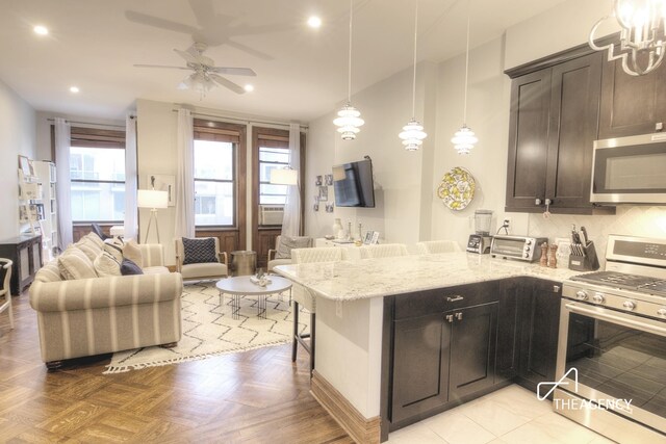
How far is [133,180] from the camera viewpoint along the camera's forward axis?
7051 millimetres

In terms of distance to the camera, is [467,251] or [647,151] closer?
[647,151]

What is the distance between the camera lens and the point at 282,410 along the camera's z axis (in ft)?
8.10

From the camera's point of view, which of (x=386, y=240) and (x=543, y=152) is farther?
(x=386, y=240)

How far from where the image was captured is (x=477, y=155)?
3943mm

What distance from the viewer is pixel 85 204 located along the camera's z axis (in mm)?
7871

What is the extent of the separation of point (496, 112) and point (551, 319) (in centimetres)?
221

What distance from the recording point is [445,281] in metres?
2.29

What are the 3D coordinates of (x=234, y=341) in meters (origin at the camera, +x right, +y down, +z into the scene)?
(-1.02, 1.24, 3.62)

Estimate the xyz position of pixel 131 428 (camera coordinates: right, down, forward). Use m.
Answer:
(-1.29, 1.33, 2.25)

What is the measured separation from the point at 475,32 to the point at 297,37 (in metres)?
1.87

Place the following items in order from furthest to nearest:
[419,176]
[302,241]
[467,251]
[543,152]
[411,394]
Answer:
[302,241] > [419,176] > [467,251] > [543,152] > [411,394]

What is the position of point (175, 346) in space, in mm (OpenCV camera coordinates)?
(-1558, 1234, 3463)

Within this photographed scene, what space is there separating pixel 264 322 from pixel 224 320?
0.49 meters

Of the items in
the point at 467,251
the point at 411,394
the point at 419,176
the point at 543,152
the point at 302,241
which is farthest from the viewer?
the point at 302,241

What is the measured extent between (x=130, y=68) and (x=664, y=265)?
6013mm

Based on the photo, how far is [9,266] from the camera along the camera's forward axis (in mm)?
3639

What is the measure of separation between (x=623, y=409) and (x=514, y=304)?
2.76 feet

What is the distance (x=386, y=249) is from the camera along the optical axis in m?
3.57

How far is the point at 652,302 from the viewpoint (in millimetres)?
1996

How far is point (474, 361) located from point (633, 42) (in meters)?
2.06

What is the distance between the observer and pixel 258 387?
2770 millimetres

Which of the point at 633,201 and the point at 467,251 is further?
the point at 467,251
